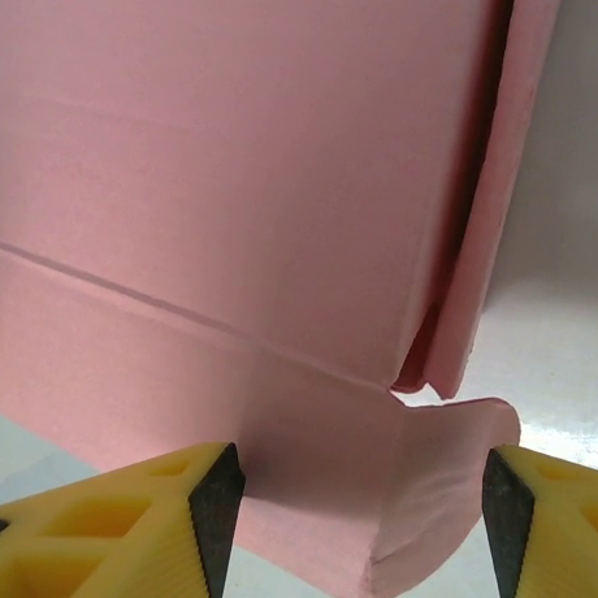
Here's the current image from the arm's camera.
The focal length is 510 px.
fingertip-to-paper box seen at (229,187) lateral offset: Left: 2.4 centimeters.
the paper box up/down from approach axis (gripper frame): Up: 4.7 centimeters.
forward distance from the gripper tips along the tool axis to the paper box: 2.0 centimeters.
